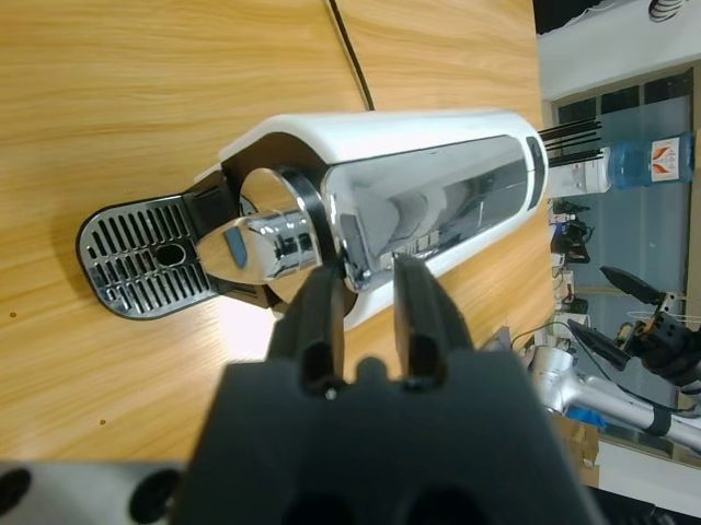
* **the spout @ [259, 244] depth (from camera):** 14.2 cm
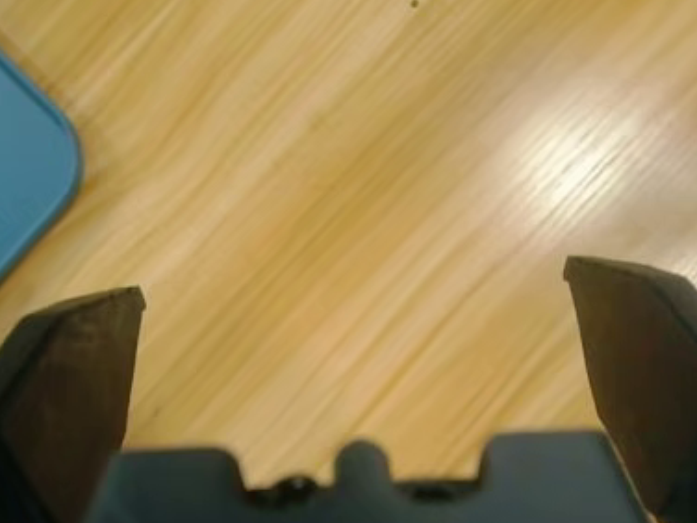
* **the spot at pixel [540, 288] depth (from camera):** 27.5 cm
